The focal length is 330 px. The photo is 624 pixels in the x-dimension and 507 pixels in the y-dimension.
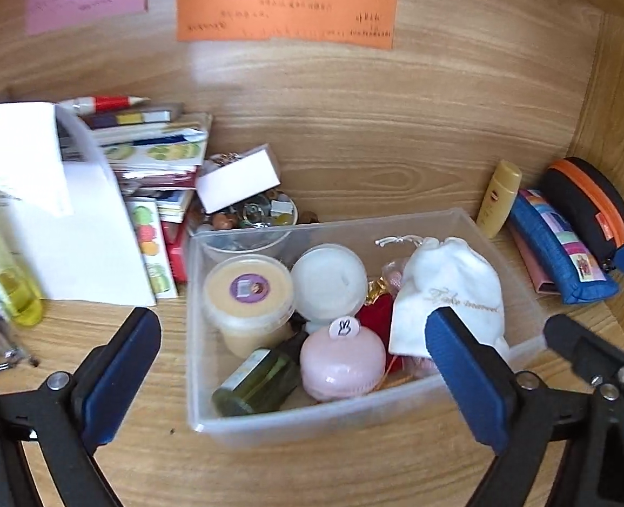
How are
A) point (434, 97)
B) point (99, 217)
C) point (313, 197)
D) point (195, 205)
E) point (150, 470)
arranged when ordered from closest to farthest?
point (150, 470) → point (99, 217) → point (195, 205) → point (434, 97) → point (313, 197)

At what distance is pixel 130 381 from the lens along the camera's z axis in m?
0.080

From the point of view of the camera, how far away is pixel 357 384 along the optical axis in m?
0.205

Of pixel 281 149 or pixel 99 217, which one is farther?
pixel 281 149

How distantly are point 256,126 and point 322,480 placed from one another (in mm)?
317

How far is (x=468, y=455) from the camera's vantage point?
0.665 ft

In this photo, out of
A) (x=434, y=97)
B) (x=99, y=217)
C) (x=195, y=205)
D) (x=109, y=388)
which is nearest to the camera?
(x=109, y=388)

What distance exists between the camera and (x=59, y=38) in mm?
204

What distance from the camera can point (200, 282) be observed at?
0.228 m

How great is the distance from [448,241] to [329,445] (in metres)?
0.173

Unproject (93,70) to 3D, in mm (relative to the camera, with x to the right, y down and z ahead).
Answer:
(-217, -176, 240)

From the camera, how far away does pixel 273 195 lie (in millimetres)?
322

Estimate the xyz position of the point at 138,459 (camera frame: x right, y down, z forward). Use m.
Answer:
(-0.120, 0.153, 0.182)

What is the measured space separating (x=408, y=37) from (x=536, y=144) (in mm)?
244

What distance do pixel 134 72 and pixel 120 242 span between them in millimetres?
168

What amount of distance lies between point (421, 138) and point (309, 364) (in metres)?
0.271

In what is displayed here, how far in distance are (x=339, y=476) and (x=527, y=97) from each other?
442mm

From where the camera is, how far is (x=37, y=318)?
0.242 metres

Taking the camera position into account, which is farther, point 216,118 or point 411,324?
point 216,118

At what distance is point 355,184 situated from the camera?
37.4cm

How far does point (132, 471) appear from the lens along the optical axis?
17.3 centimetres

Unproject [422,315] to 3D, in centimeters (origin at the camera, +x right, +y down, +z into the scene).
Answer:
(7.3, 4.2, 21.0)

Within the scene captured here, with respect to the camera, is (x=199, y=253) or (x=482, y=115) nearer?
(x=199, y=253)
